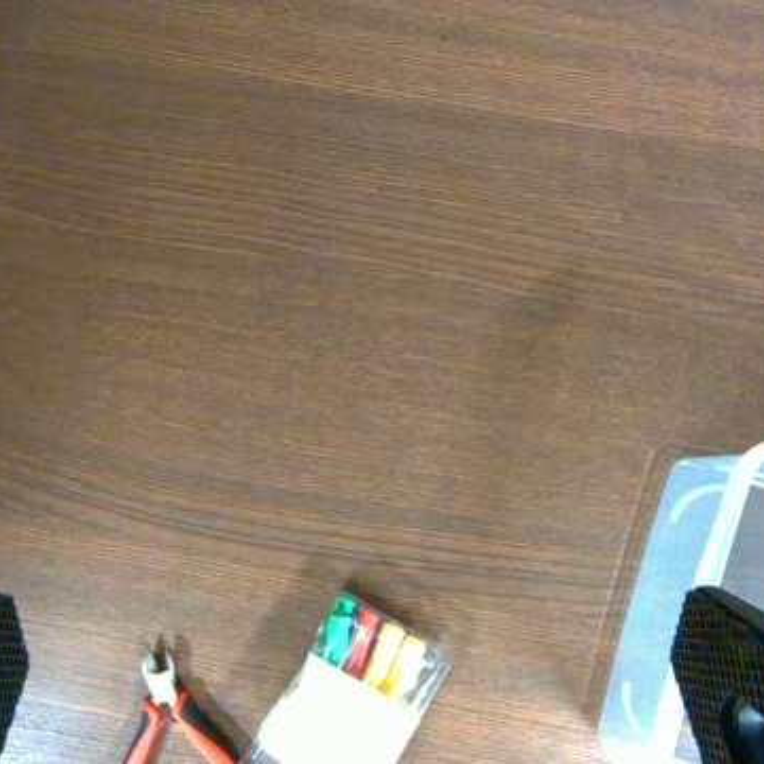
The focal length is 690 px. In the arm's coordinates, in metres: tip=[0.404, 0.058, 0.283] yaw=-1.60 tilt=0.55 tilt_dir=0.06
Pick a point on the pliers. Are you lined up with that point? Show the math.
Pliers: pixel (170, 709)
Going straight down, the gripper lands at: (380, 492)
Offset right in the image ≈ -0.114 m
Offset up in the image ≈ -0.118 m
Image right, in the arm's axes = (cos(yaw), sin(yaw)) = (cos(-1.60), sin(-1.60)) = (-0.029, -1.000)
Image up, in the arm's axes = (-sin(yaw), cos(yaw)) = (1.000, -0.029)
Move = offset right · image right + offset up · image up = -0.114 · (-0.029, -1.000) + (-0.118) · (1.000, -0.029) = (-0.115, 0.117) m
Goal = tip + move = (0.404, 0.058) + (-0.115, 0.117) = (0.289, 0.175) m
Distance to move = √((-0.115)² + 0.117²) = 0.164 m
Lined up (within 0.02 m)? 0.164 ≥ 0.02, so no
